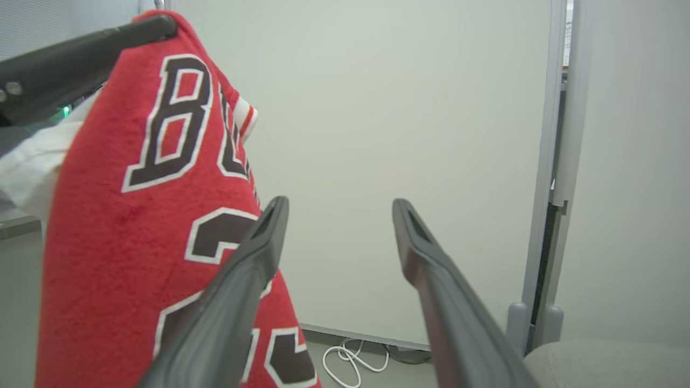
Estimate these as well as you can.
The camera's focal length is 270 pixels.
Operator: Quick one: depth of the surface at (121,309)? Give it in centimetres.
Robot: It's 9.7 cm away.
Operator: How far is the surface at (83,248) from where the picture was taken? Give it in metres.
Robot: Roughly 0.095 m from the viewpoint.
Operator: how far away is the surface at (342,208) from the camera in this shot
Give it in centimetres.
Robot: 71.3 cm or so.
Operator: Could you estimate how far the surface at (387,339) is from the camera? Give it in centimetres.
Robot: That's 75.8 cm.
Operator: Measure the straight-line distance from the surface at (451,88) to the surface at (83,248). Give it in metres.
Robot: Estimated: 0.646 m.
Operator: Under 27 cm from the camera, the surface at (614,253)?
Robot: no
